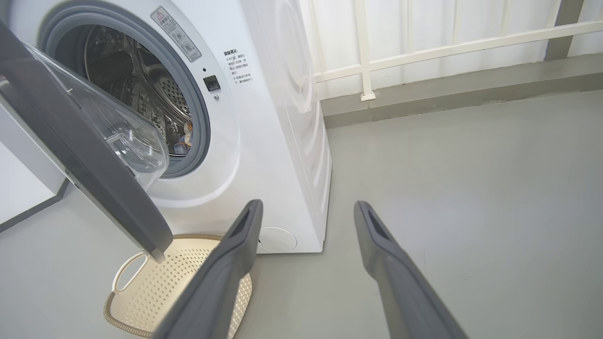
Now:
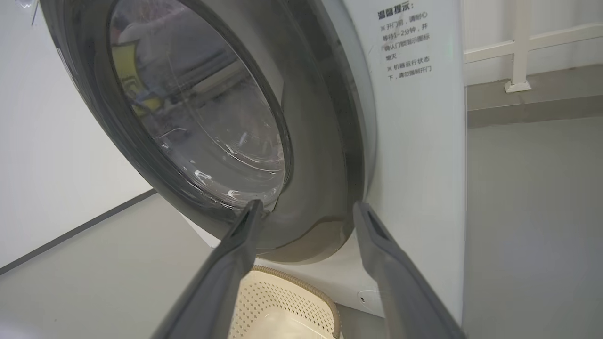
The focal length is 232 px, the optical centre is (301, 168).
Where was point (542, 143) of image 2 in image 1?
[381, 133]
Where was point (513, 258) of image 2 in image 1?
[356, 202]
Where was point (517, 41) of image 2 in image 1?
[362, 65]
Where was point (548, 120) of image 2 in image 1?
[386, 118]
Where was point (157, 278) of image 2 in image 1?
[65, 288]
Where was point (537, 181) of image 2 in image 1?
[375, 156]
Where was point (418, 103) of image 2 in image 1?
[250, 94]
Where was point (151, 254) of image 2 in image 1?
[54, 269]
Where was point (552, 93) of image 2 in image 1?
[387, 100]
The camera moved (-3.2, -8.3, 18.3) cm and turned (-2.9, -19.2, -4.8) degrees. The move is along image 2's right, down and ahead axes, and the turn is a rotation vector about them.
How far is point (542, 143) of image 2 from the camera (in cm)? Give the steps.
Match in image 1: (381, 133)
Lens distortion: too large to triangulate
Depth by eye ~ 64.7 cm
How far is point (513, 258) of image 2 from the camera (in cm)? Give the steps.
Match in image 1: (356, 202)
Lens distortion: too large to triangulate
Depth by eye ~ 44.0 cm
